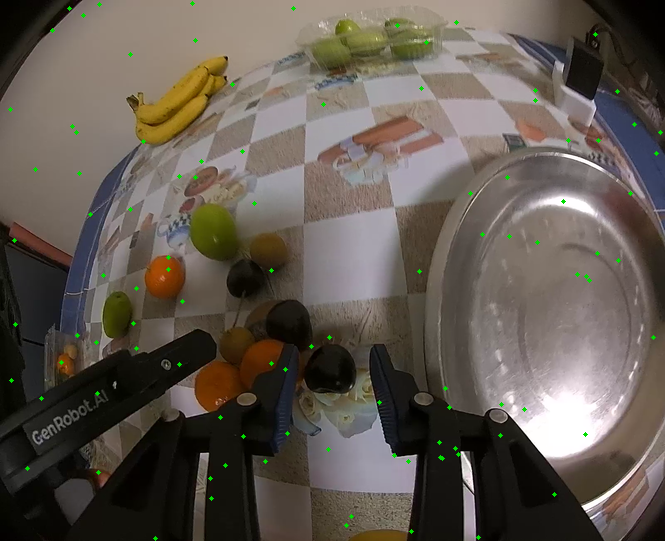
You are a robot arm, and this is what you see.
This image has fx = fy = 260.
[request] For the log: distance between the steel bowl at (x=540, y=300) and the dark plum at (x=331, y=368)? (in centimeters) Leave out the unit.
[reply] 13.2
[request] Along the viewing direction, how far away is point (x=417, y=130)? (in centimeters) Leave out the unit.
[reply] 17.4
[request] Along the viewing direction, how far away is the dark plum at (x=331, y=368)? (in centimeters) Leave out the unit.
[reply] 12.7
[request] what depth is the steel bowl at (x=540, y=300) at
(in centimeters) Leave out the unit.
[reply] 11.6
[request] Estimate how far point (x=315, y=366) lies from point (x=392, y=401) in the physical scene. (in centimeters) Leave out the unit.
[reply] 5.8
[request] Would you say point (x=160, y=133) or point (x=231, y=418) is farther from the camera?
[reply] point (x=160, y=133)
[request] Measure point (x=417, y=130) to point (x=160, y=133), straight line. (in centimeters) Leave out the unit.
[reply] 42.2
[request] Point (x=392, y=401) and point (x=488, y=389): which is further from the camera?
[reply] point (x=488, y=389)
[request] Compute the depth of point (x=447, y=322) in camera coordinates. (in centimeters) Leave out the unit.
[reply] 11.1
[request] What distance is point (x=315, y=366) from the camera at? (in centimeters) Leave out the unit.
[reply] 12.9
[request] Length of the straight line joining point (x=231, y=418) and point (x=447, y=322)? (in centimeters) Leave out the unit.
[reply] 9.9
